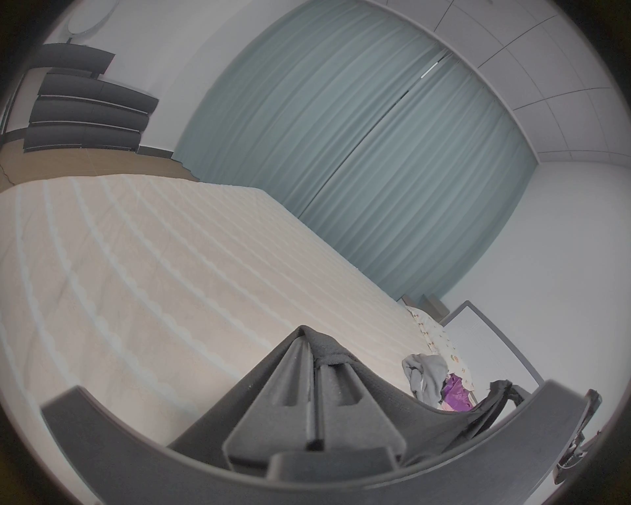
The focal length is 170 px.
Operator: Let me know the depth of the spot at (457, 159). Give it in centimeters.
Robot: About 114.3 cm.
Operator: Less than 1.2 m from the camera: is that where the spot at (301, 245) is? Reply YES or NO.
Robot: YES.
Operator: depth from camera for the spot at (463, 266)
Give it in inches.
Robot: About 56.3 in.
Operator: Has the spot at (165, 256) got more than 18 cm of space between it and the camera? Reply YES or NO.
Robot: YES.
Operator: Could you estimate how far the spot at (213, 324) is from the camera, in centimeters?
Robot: About 23.2 cm.
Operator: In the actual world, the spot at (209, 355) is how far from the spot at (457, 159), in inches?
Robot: About 78.2 in.
